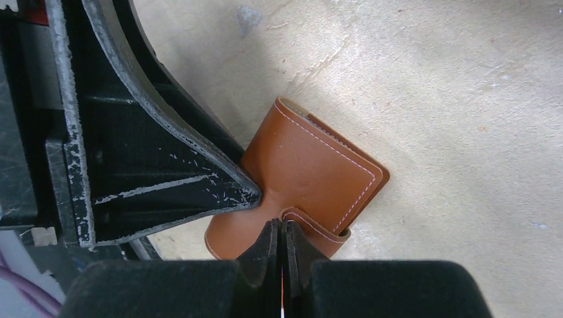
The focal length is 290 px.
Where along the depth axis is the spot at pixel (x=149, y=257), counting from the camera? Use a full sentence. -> The camera is separated from the spot at pixel (x=149, y=257) by 25.1 centimetres.
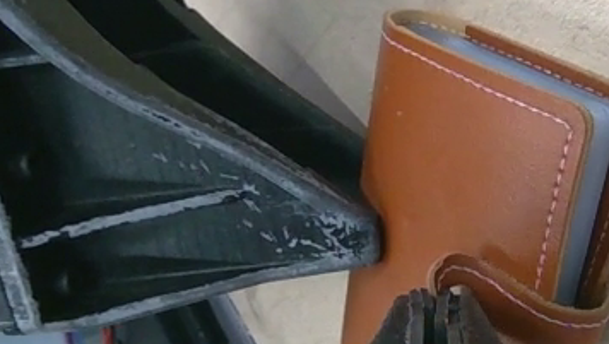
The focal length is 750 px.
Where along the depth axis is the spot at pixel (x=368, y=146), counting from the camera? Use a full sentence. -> The camera is separated from the spot at pixel (x=368, y=146) by 19.2 centimetres.
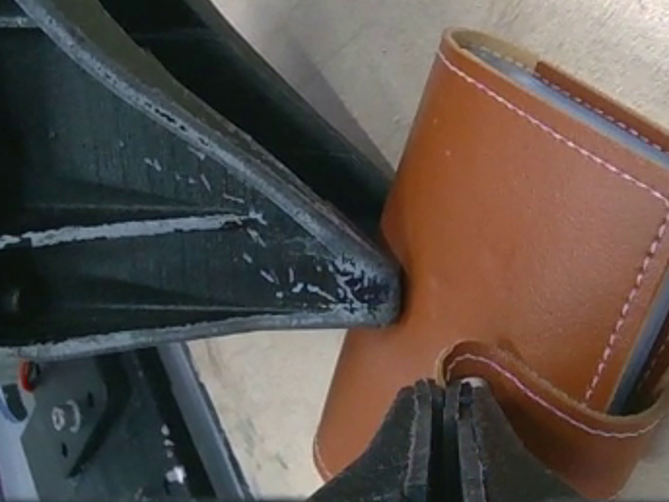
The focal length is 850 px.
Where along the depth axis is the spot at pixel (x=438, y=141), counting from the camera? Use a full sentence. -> The camera is separated from the spot at pixel (x=438, y=141) by 16.7 centimetres.
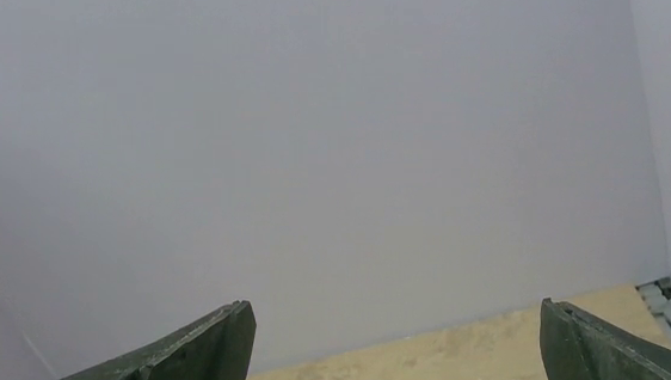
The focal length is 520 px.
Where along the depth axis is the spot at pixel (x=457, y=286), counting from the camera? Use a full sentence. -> The camera is separated from the spot at pixel (x=457, y=286) by 89.1 centimetres.
